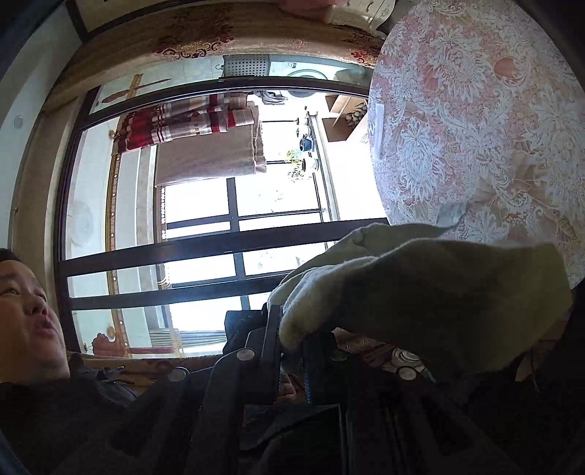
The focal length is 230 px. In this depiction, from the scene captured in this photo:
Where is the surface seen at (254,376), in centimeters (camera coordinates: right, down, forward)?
(-1.3, 4.5, 7.3)

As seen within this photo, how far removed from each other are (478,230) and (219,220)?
2.62 metres

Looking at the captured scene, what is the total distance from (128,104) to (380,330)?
1.54m

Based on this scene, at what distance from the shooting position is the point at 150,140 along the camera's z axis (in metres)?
1.28

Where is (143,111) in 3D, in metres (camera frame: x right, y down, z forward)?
(-1.132, -1.096, 1.222)

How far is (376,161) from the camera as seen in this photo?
0.64 m

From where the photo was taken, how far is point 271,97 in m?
1.67

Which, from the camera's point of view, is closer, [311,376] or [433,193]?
[311,376]

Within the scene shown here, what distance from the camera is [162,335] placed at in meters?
2.11

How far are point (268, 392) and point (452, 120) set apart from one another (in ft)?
1.77

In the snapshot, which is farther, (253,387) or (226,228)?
(226,228)

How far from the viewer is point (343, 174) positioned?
2.33 metres

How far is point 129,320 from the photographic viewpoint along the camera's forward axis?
190.1 cm

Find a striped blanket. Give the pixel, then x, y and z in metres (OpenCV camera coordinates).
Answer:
[200, 123], at (-0.632, -0.922, 1.329)

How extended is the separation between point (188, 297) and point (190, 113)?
1.32 metres

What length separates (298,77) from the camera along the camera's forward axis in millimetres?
1049

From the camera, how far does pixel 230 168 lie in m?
1.90

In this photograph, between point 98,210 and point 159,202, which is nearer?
point 98,210
